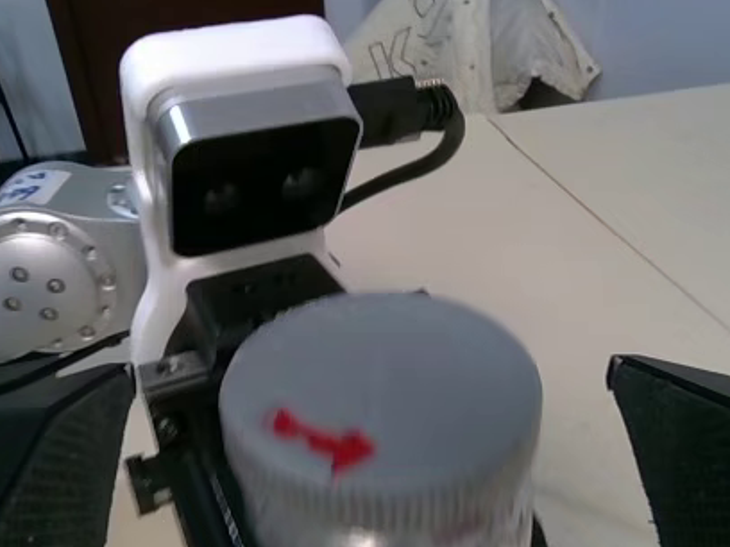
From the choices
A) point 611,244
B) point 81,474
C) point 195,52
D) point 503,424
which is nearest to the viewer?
point 81,474

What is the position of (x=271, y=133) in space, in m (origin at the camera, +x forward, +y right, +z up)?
(0.136, -0.018, 0.027)

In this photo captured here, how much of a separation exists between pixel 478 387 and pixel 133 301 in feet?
0.547

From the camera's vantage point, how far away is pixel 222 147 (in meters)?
0.134

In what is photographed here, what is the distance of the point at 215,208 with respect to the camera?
0.491 ft

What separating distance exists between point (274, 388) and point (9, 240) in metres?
0.159

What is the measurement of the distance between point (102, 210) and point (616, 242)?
39.2cm

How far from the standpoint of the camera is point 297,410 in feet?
0.318

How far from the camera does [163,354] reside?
0.176m

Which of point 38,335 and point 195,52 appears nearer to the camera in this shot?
point 195,52

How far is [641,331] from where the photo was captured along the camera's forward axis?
427 millimetres

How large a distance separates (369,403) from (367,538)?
0.060 ft

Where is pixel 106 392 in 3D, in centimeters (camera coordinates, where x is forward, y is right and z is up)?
(8.7, -3.3, -1.5)

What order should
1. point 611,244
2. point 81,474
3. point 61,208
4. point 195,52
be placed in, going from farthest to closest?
point 611,244 > point 61,208 > point 195,52 > point 81,474

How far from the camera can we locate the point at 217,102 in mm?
134

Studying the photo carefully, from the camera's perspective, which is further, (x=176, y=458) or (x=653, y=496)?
(x=176, y=458)

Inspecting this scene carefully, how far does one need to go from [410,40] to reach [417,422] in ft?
4.594

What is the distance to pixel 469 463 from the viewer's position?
9.2 centimetres

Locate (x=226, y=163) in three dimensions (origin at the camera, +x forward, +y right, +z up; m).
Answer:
(0.138, -0.027, 0.021)

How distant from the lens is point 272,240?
17.0 centimetres

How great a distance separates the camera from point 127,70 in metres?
0.138

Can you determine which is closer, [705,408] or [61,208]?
[705,408]
